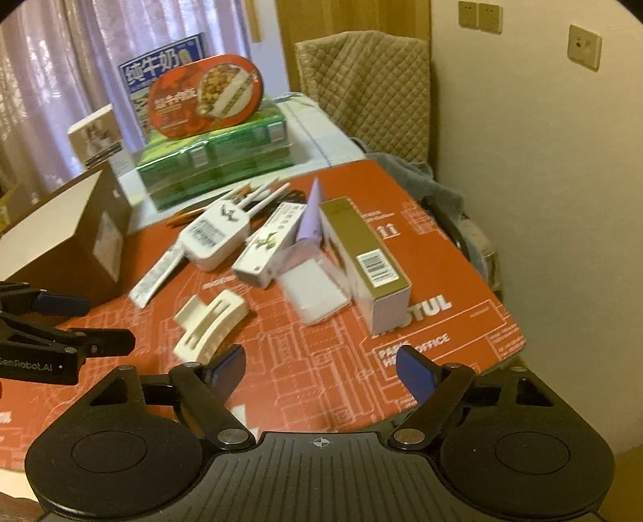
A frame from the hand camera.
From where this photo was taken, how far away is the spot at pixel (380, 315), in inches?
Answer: 10.1 in
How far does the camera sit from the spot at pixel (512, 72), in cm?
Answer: 51.9 cm
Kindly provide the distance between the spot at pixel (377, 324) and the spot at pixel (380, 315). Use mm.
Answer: 14 mm
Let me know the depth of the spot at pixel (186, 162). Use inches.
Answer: 17.0 in
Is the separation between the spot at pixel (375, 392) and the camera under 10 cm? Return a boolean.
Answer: false
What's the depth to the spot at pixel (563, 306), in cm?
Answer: 64.1 cm
